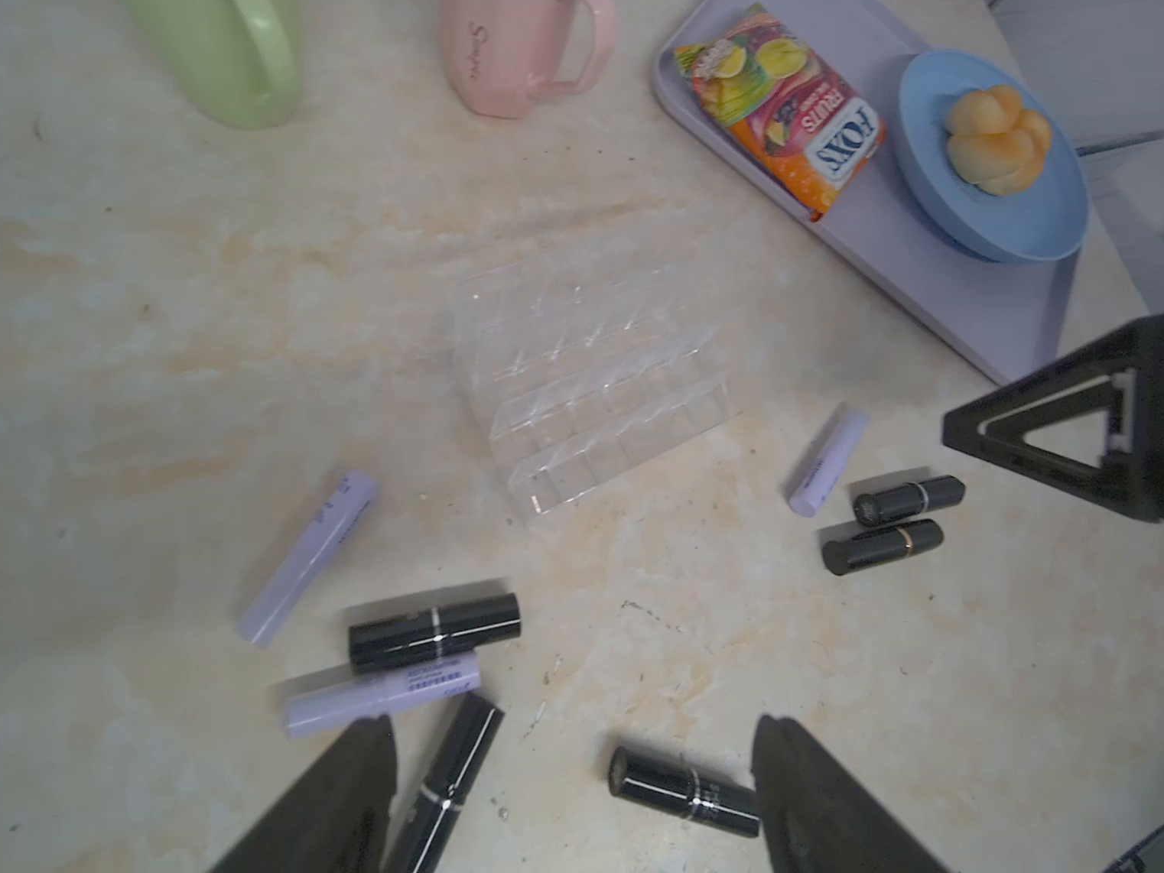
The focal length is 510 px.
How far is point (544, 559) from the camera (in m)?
0.26
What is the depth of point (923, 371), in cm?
37.4
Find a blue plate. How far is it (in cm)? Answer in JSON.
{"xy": [1023, 228], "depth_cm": 42.3}
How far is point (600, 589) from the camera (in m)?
0.27
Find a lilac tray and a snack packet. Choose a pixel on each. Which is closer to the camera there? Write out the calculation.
Lilac tray: at (993, 307), depth: about 40.6 cm
Snack packet: at (773, 94), depth: about 35.3 cm
Comparison: 35.3 < 40.6
Closer: snack packet
